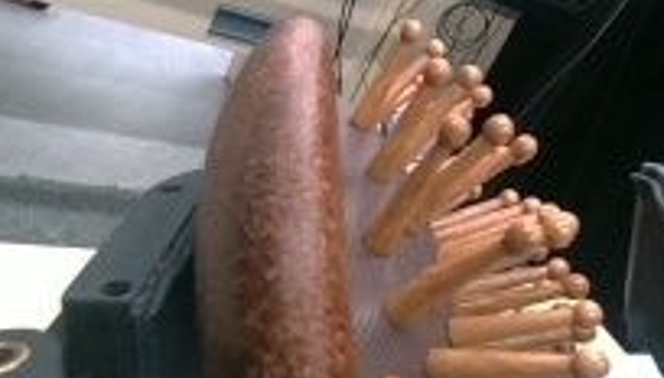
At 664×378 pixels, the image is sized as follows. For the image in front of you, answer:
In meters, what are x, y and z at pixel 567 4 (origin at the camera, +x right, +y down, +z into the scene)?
(0.432, -0.337, 1.267)

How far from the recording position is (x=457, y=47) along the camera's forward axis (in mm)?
1633

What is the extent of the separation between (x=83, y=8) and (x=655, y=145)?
112.9 cm

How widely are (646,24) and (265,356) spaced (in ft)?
4.602

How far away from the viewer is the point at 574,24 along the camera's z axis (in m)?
1.282

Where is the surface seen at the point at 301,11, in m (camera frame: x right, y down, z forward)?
(-0.061, -0.361, 1.435)

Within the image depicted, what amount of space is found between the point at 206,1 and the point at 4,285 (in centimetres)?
111.3

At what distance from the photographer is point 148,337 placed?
0.075 metres

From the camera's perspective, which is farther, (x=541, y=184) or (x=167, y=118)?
(x=167, y=118)

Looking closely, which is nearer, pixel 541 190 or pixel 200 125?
pixel 541 190

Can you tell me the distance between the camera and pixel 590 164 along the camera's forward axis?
1.449 meters

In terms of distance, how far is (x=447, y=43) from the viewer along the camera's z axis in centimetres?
161.7

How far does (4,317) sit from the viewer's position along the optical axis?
306 millimetres

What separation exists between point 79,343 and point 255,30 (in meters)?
1.406

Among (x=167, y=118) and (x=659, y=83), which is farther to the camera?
(x=167, y=118)

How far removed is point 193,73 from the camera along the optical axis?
78.92 inches

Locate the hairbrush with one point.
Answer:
[301,324]

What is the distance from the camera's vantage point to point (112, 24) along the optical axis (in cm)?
203.2
